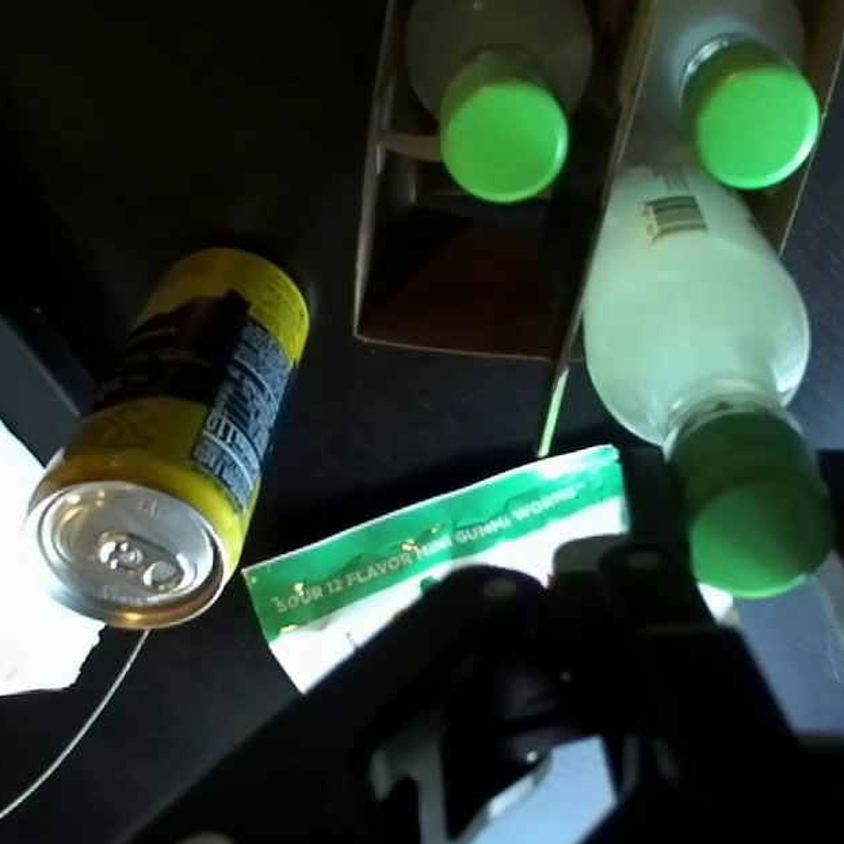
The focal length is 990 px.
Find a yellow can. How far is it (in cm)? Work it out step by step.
Location: (146, 493)
Endpoints: (97, 391), (258, 487)
Size in the image = √((258 − 97)² + (487 − 391)²) = 187 px
Actual size ≈ 5.4 cm
Distance = focal length × actual size / size in the image = 990 × 5.4 / 187 = 28.6 cm
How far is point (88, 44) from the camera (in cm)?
33.9
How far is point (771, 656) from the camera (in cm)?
52.3
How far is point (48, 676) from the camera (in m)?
0.365
